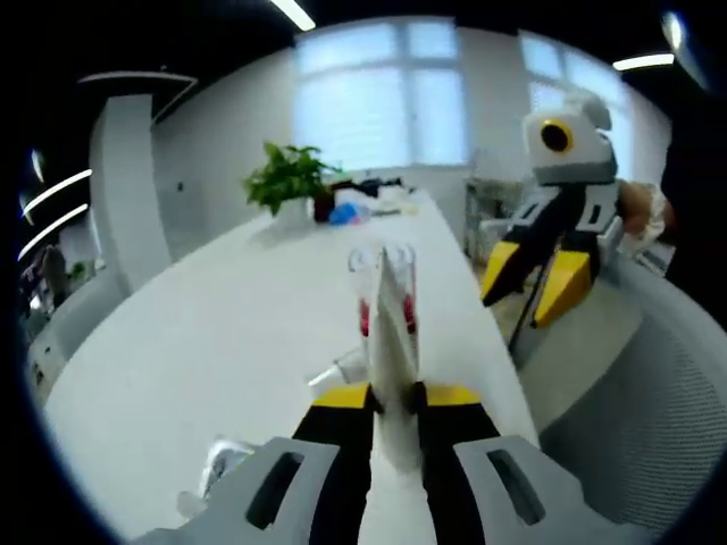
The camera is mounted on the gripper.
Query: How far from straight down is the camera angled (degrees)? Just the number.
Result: 64
